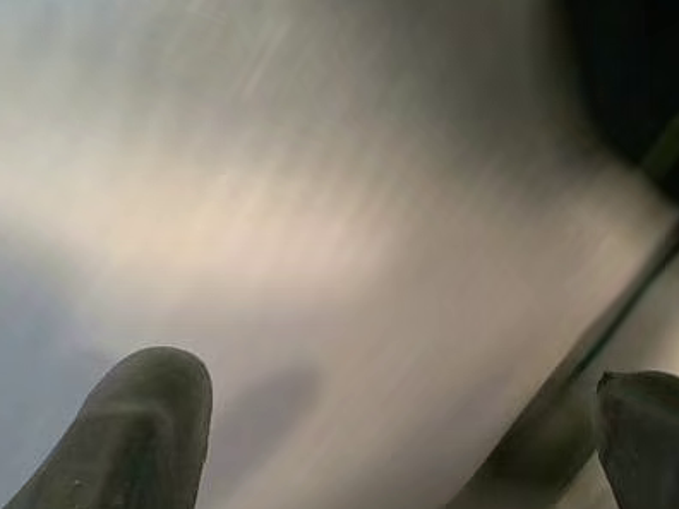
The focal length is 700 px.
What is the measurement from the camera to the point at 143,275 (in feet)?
0.48

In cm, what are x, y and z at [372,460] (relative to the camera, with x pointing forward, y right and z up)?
(27.3, 1.4, -8.3)

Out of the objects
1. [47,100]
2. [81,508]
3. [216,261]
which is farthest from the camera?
[216,261]

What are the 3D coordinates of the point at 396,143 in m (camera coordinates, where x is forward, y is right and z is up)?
(0.182, 0.015, 0.029)

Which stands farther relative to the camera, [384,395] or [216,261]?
[384,395]

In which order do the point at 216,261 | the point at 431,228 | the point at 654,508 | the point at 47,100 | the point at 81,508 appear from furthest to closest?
the point at 431,228 → the point at 216,261 → the point at 47,100 → the point at 654,508 → the point at 81,508

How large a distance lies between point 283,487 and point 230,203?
121 millimetres

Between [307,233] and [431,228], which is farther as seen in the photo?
[431,228]

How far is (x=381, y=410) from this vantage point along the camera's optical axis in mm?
253

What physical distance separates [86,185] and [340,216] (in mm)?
69

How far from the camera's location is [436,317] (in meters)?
0.24

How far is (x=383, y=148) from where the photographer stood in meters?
0.18

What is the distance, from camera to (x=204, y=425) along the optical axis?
95 mm

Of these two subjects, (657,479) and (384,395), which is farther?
(384,395)

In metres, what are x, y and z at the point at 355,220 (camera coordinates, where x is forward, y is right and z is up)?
(0.186, 0.004, 0.009)

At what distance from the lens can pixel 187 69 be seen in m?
0.13

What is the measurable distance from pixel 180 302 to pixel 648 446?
105 mm

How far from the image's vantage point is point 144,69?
128 mm

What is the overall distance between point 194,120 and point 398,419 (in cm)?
16.6

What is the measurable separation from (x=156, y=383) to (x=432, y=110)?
12.4 centimetres

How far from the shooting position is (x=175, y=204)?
0.14 meters

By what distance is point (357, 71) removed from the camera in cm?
16.1

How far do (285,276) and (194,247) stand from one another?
0.03m
